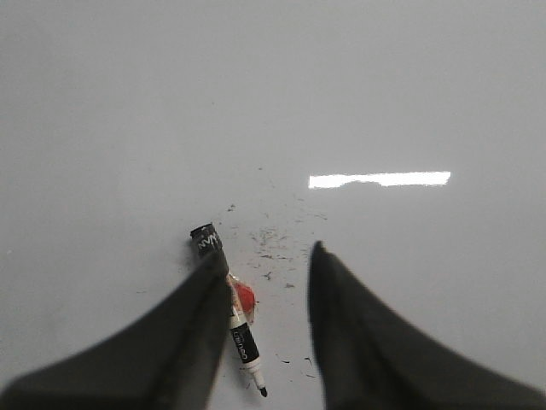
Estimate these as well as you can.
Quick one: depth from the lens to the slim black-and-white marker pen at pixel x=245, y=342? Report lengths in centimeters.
32.1 cm
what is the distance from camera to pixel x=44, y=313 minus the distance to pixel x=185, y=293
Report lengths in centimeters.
25.3 cm
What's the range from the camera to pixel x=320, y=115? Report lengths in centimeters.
35.5 cm
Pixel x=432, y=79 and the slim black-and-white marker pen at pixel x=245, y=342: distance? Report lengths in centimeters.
26.2 cm
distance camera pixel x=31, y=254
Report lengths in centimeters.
35.0 cm
